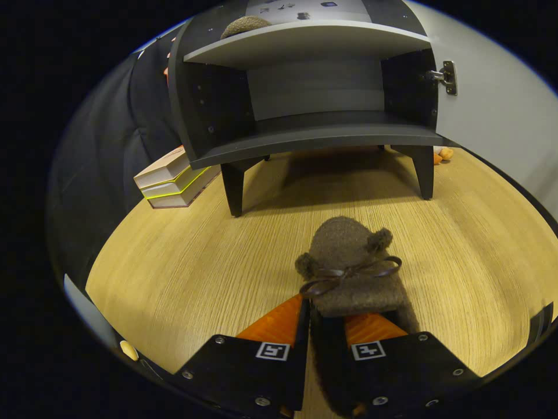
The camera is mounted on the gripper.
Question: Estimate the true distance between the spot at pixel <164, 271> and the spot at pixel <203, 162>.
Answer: roughly 7.4 inches

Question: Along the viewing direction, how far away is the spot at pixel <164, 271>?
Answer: roughly 9.4 inches

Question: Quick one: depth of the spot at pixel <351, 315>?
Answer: roughly 3.5 inches

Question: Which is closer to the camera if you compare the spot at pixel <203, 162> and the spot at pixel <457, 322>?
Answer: the spot at pixel <457, 322>

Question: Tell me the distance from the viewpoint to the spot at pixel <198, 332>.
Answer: roughly 5.8 inches

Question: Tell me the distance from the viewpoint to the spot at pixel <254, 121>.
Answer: roughly 16.5 inches

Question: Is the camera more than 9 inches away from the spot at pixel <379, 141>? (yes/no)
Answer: no

